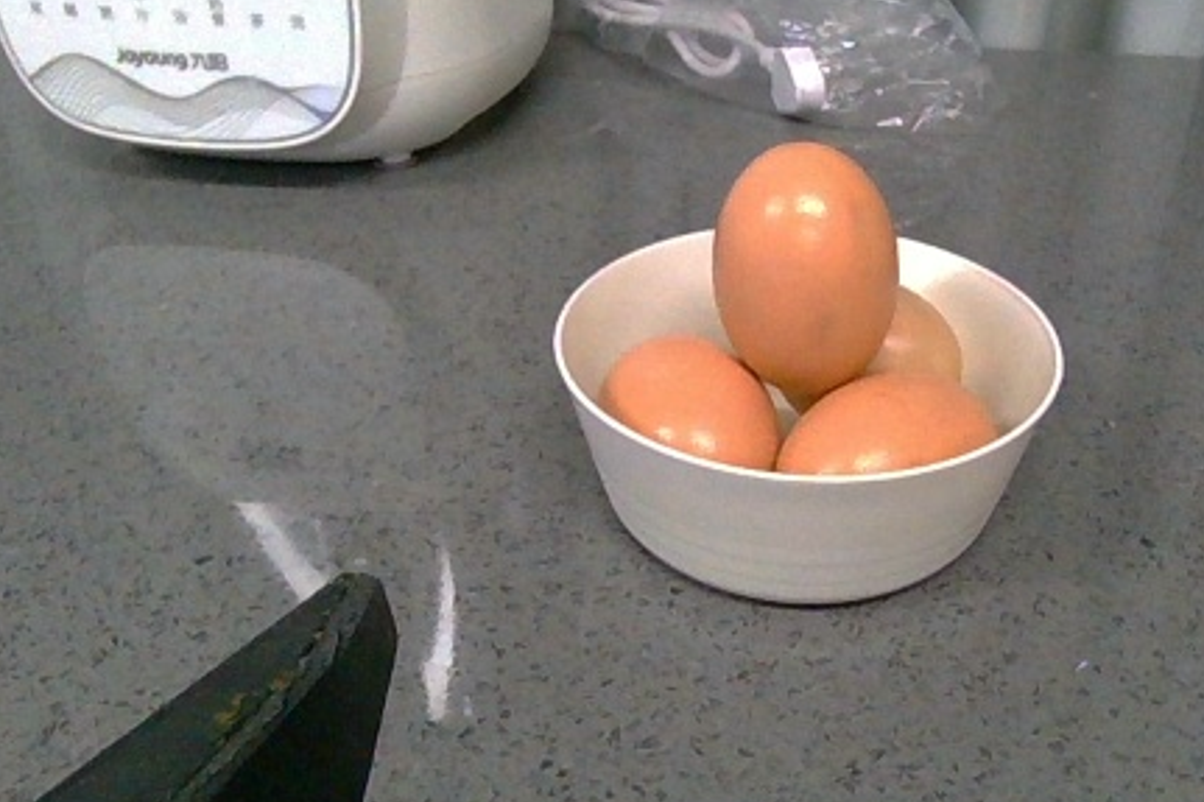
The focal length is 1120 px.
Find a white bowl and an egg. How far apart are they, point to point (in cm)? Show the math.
White bowl: at (761, 535), depth ≈ 23.1 cm
Egg: at (803, 233), depth ≈ 23.9 cm
Difference in the image plane ≈ 6.4 cm
Depth difference = 23.9 − 23.1 = 0.8 cm
Total distance = √(difference in the image plane² + depth difference²) = √(6.4² + 0.8²) = 6.4 cm
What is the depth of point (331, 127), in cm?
42.1
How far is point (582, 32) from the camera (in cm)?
66.1
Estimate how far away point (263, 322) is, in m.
0.359
